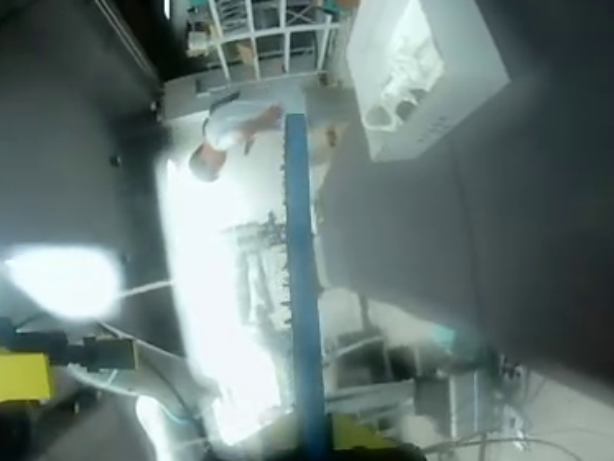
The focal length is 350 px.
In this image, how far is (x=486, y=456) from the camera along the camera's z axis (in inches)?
68.27

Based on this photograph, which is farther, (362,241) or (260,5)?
(260,5)

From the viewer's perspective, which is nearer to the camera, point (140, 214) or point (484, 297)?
point (484, 297)

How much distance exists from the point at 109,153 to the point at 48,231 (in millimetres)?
1575

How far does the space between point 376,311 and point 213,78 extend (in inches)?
166.86

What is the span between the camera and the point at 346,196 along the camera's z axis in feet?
5.138

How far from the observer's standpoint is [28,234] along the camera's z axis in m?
2.444

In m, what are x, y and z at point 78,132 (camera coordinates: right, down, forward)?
(-2.556, -1.209, 3.210)

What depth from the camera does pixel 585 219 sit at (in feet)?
0.936

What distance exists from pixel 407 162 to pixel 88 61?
408.6 cm

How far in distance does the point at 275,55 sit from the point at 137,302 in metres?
4.058

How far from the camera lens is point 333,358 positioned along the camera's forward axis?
13.834ft

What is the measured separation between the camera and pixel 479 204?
50.7cm

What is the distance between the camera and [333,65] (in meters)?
4.481

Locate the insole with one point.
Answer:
(298, 298)

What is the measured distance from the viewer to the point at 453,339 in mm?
2024

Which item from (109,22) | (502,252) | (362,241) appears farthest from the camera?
(109,22)

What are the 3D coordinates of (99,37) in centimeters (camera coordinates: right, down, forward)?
(-248.5, -246.3, 319.7)
